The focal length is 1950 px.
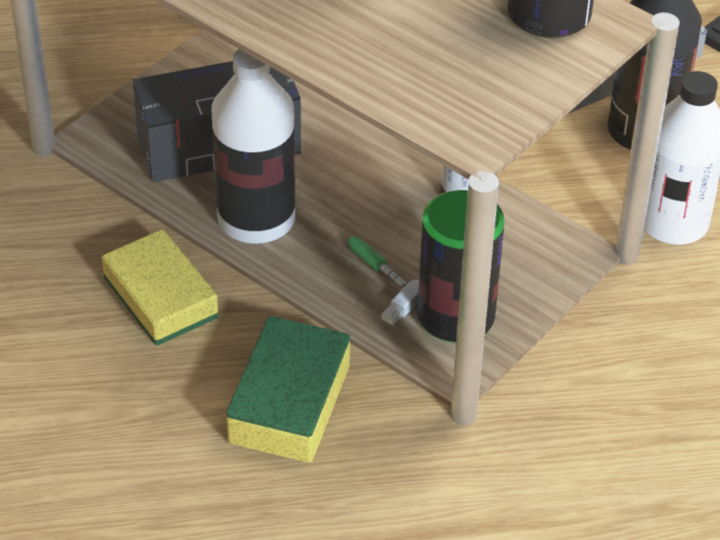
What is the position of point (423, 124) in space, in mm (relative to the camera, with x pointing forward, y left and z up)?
(1438, -47, 107)

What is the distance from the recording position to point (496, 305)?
1637 millimetres

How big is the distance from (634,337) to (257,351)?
0.32 meters

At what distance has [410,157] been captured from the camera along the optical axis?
1.79m

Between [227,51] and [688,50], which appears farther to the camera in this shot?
[227,51]

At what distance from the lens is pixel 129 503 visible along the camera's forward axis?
5.002ft

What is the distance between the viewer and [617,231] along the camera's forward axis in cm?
169.6

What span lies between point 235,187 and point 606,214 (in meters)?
0.34

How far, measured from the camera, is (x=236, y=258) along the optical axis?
1.70 m

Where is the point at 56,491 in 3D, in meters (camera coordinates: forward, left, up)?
(1.531, 0.238, -0.174)

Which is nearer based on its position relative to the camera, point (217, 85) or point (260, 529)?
point (260, 529)

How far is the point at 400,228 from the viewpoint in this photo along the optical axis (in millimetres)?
1727

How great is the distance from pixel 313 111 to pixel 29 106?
266 millimetres

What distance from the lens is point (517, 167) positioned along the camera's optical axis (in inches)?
70.50

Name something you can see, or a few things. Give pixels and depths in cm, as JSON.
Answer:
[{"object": "sponge", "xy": [160, 287], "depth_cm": 164.3}, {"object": "bottle", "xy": [254, 154], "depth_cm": 163.3}]

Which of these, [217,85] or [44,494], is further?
[217,85]

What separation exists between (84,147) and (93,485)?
0.38m

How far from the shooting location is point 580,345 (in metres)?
1.64
